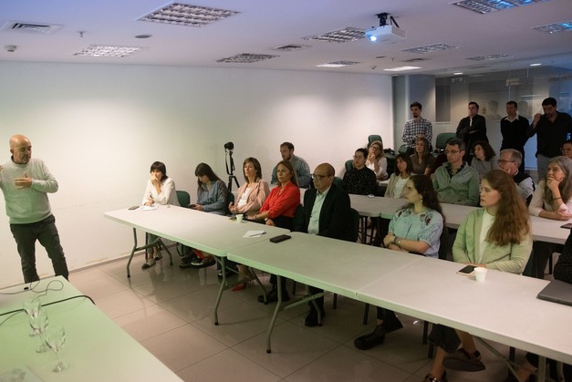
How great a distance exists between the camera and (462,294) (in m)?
2.17

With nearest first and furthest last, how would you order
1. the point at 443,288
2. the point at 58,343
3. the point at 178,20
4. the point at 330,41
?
the point at 58,343 → the point at 443,288 → the point at 178,20 → the point at 330,41

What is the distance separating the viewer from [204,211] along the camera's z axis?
5.12 m

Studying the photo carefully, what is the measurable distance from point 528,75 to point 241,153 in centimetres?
633

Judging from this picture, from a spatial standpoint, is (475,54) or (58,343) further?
(475,54)

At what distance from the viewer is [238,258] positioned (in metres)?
3.04

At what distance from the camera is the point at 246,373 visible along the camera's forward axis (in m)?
2.95

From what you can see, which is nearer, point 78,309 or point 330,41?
point 78,309

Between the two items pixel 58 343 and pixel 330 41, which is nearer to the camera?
pixel 58 343

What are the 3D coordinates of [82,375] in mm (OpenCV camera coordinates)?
(-845, 765, 1719)

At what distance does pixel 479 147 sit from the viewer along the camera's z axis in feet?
16.6

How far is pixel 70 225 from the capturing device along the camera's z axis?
17.5 feet

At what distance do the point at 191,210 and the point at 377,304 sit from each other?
3228 millimetres

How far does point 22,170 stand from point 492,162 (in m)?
5.18

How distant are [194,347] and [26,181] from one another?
2174mm

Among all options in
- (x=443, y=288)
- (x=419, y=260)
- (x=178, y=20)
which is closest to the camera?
(x=443, y=288)

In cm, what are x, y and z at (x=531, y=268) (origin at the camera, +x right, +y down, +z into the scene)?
(188, 60, 325)

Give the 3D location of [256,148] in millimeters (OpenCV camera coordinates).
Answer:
(-513, -751, 7342)

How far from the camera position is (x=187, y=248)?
5424 mm

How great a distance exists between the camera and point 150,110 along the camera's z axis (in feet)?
19.5

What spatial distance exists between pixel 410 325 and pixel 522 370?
3.32ft

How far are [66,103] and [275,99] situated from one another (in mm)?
3559

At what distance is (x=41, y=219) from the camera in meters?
4.10
